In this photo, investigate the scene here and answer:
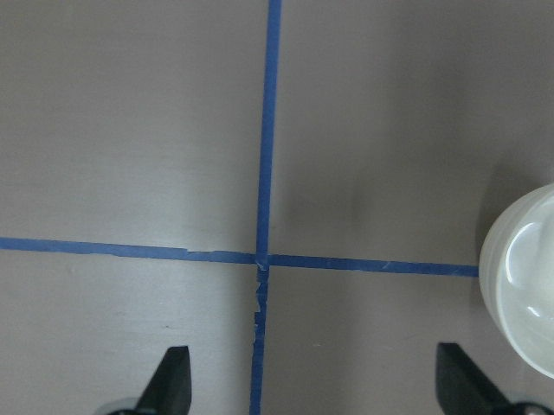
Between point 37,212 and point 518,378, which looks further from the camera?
point 518,378

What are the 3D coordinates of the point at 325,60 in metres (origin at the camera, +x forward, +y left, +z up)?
(0.318, -0.036, 0.117)

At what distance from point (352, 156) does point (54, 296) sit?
0.275 m

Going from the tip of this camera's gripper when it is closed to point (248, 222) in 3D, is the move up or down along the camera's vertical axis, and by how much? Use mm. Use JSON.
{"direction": "up", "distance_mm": 46}

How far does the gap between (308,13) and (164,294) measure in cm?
25.7

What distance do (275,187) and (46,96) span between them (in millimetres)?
194

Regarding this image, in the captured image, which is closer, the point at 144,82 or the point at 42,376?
the point at 144,82

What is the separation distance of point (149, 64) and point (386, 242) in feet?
0.787

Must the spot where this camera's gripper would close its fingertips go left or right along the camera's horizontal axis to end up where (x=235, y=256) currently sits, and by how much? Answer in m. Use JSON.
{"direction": "left", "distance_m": 0.049}

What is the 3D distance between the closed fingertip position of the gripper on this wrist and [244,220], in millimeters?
184

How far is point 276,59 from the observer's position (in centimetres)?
31.7

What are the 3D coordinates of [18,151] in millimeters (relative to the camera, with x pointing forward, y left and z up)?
(320, 208, 46)

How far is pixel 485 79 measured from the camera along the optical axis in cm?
32.3

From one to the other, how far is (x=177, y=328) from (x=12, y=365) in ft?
0.481

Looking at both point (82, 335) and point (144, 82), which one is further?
point (82, 335)

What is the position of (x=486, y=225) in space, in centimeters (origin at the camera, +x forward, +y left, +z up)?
(34.0, -17.6, -1.4)

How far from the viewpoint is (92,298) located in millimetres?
338

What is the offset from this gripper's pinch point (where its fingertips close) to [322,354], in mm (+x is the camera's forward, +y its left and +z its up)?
(191, -25, -70)

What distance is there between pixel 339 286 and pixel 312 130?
13.4 cm

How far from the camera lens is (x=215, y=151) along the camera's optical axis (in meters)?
0.325

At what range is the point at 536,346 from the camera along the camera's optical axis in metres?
0.310

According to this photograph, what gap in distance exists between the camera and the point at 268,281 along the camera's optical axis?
34.1cm

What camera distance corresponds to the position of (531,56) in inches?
12.65

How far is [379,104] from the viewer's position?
32.3cm

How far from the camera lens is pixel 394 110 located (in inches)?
12.76
